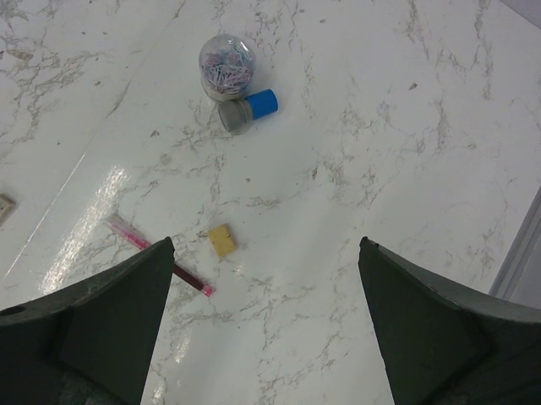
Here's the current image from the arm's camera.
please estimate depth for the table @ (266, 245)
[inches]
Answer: 15.3 in.
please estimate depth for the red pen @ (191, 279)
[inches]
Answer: 14.5 in.
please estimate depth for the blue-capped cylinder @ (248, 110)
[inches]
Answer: 14.3 in.
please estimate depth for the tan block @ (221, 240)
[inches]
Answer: 14.6 in.
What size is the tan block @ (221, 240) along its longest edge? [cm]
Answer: 3.4 cm.
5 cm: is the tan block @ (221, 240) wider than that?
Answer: No.
